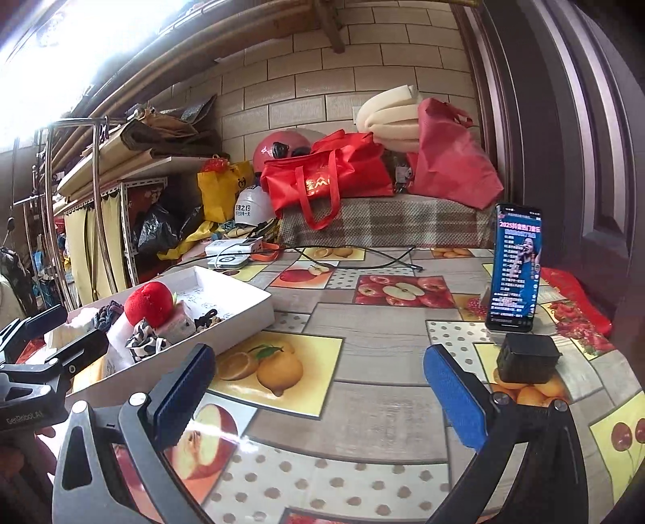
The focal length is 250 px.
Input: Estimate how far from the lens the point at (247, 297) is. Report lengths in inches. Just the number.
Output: 13.4
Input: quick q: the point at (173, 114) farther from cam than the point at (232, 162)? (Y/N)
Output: N
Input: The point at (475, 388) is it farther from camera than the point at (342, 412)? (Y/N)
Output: N
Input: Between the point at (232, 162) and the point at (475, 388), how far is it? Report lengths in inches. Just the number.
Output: 50.9
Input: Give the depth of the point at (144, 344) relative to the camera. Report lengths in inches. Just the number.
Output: 7.9
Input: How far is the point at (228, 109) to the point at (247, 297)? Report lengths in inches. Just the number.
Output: 45.7
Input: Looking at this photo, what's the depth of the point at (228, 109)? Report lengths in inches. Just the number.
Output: 39.8
